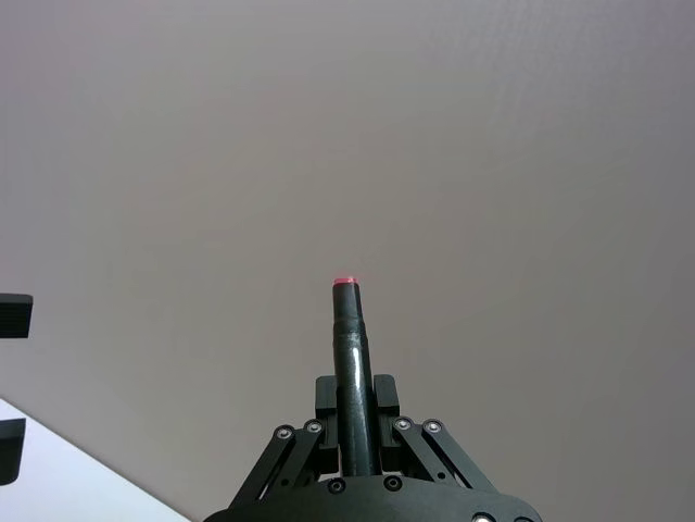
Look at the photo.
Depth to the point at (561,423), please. 25.0cm
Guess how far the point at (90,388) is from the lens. 39.1cm
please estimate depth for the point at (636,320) 23.5cm
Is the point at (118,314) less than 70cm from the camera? yes
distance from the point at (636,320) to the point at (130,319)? 37.7cm
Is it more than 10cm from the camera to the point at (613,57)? yes
